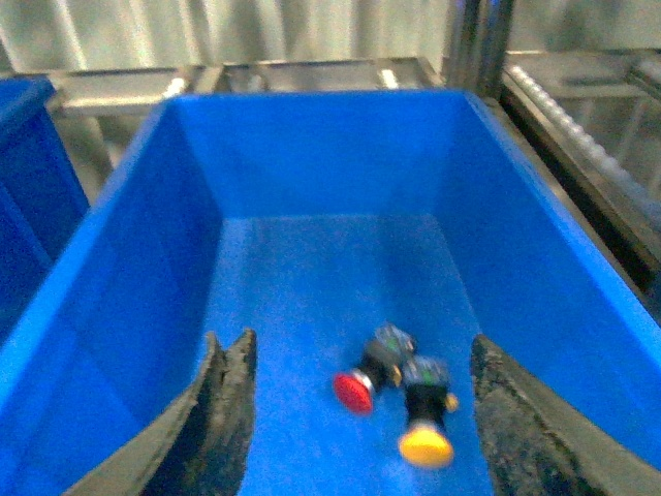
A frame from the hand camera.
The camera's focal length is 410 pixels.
Q1. i need the depth for pixel (386, 466)
[centimetres]
A1. Approximately 32.8 cm.

Q2. The red button at (356, 389) is how far from the camera (centimetres)?
A2. Approximately 34.9 cm.

Q3. Distance of pixel (385, 404) from the lens (centimetres)?
A3. Approximately 36.8 cm.

Q4. How far from the red button at (356, 389) is pixel (517, 399) (centimetres)?
A4. Approximately 28.7 cm.

Q5. What's the depth of pixel (517, 399) in this frame (centimetres)?
A5. Approximately 7.6 cm.

Q6. camera to pixel (48, 388) distance pls
[centimetres]
A6. Approximately 22.0 cm.

